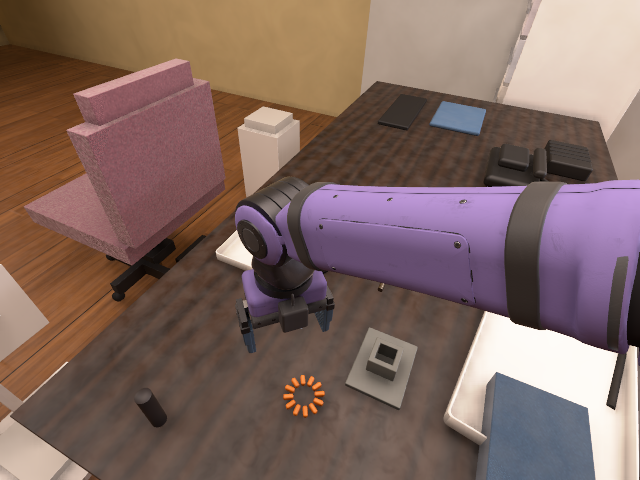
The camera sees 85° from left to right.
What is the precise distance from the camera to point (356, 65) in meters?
2.94

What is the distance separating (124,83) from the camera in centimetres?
102.5

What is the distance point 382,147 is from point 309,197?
1.08 metres

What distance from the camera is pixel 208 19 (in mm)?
3264

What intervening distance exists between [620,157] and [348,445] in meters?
2.17

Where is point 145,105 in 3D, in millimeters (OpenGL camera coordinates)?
(-551, 425, -1104)

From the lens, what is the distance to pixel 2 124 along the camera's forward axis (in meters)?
2.94

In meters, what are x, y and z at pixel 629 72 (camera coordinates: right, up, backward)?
(1.255, 0.679, -1.417)

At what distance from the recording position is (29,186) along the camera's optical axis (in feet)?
7.54

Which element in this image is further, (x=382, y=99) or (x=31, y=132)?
(x=31, y=132)

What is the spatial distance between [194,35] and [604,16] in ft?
10.90

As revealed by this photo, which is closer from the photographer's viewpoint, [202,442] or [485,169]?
[202,442]

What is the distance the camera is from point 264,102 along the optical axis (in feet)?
11.51

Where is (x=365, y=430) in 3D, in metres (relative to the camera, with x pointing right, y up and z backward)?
(0.074, -0.309, -0.568)

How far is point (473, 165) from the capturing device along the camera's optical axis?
1.22m

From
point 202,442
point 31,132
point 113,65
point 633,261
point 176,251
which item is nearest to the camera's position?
point 633,261

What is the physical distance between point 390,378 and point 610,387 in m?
0.40

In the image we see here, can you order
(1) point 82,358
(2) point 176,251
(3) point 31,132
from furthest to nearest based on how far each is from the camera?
(3) point 31,132
(2) point 176,251
(1) point 82,358

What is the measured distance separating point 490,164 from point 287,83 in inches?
103.80

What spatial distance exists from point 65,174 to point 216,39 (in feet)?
6.25

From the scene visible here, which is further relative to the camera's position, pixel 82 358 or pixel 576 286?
pixel 82 358

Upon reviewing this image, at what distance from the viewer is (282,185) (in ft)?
1.14

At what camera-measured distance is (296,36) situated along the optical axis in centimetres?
301.1
